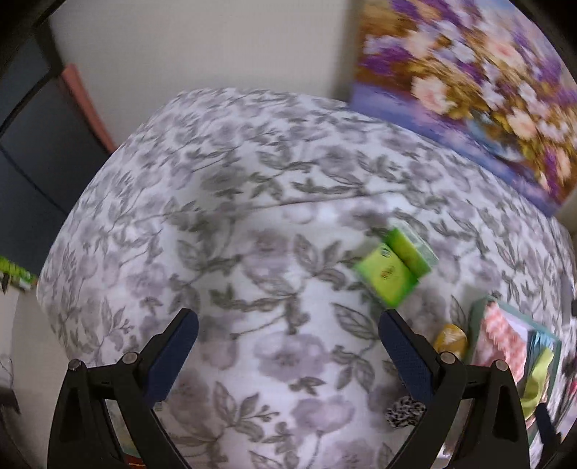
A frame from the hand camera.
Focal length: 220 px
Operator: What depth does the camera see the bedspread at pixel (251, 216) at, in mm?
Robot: The bedspread at pixel (251, 216) sits about 275 mm away.
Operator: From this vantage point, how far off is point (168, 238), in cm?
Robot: Looks like 28.3 cm.
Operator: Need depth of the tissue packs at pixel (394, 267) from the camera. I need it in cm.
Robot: 22.3 cm or so.
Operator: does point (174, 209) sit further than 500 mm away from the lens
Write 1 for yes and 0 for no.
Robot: 0
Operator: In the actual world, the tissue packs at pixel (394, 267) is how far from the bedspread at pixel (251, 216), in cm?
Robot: ~17.9 cm
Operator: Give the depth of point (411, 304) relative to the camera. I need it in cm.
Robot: 22.5 cm, roughly.
